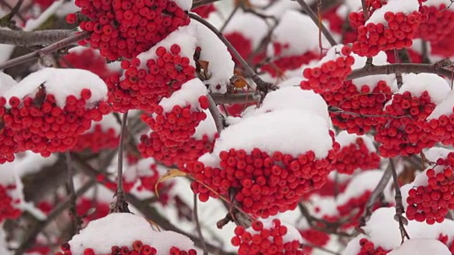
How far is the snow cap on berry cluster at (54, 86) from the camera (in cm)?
228.2
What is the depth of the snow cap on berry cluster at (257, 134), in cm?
226.9
